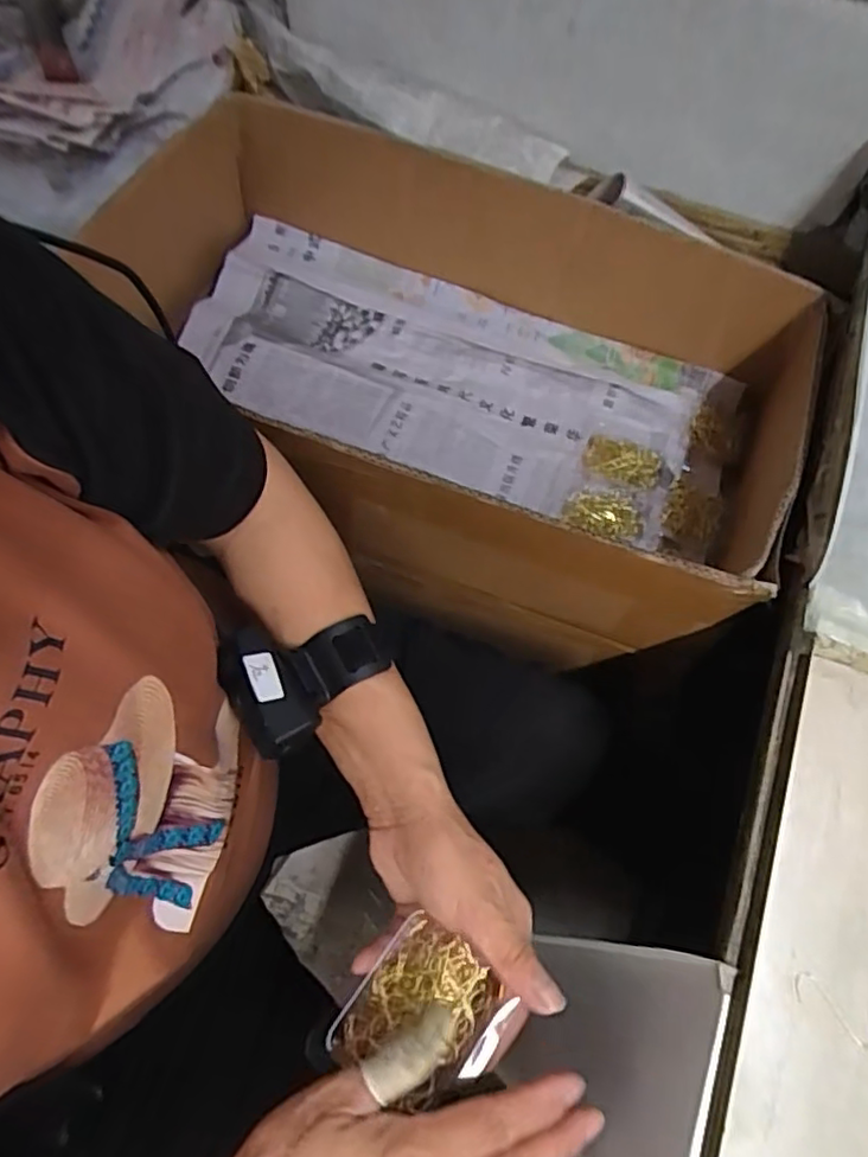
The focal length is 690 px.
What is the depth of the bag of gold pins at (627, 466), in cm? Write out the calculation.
Opposite edges: (584, 451), (662, 475)
Actual size ≈ 7.7 cm
Apparent size = √((662 - 584)² + (475 - 451)²) = 82 px
Depth = focal length × actual size / apparent size = 690 × 7.7 / 82 = 64.8 cm
